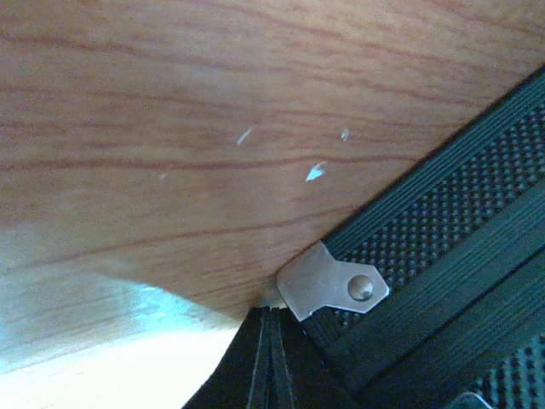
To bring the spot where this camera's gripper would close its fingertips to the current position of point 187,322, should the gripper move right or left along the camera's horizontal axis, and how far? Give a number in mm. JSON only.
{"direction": "left", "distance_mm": 20}

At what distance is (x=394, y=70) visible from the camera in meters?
0.060

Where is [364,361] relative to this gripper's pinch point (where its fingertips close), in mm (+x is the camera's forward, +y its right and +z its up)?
(-25, 20, 1)

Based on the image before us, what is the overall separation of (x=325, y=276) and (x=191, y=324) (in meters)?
0.035

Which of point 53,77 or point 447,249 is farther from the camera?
point 447,249

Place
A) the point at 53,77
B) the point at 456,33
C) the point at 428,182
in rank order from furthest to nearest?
the point at 428,182 → the point at 456,33 → the point at 53,77

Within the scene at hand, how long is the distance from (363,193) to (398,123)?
1.9cm

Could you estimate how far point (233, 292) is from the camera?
8.2 cm

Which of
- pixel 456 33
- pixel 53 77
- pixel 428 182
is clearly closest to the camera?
pixel 53 77

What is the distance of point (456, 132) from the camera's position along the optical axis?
8.6cm

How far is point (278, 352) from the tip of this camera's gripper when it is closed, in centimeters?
3.0

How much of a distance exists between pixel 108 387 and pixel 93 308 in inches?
1.29

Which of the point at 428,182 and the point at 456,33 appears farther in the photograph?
the point at 428,182

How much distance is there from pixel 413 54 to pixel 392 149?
0.022 metres

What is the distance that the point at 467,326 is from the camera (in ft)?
0.222

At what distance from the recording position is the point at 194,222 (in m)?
0.060

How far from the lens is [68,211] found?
47mm

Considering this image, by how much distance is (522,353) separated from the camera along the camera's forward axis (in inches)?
2.48

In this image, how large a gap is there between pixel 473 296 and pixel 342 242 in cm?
3.0

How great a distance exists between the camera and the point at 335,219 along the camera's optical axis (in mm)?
83

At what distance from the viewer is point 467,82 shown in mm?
74

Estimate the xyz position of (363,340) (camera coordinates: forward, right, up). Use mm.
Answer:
(72, 21, -29)

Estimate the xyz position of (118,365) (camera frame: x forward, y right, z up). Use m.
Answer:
(0.077, -0.035, -0.037)

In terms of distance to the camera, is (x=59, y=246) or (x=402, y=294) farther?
(x=402, y=294)

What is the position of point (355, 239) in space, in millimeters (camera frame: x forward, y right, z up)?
(83, 22, -8)

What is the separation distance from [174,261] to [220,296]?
21 mm
